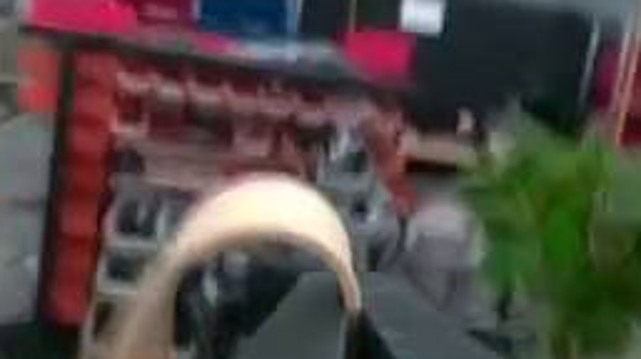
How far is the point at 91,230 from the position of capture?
2207mm

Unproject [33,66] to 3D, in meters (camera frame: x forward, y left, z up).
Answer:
(2.251, 0.825, 0.325)

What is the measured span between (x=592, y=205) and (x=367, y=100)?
1.620 metres

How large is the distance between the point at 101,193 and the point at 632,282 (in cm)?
181.4

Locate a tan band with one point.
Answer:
(210, 248)

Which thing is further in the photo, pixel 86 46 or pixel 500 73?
pixel 500 73

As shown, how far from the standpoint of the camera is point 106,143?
2.155 m

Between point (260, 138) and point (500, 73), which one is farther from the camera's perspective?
point (500, 73)

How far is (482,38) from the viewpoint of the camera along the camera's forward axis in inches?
145.19

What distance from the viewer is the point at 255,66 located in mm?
2166

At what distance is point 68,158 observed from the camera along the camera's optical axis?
7.087 ft

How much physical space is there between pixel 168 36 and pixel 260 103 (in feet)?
1.042

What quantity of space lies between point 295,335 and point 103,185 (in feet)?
7.162

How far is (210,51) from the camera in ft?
7.130

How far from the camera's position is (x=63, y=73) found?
2130mm

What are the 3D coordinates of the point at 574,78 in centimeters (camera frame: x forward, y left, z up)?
(370.7, -113.2, 45.6)

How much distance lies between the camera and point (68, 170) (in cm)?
216.3
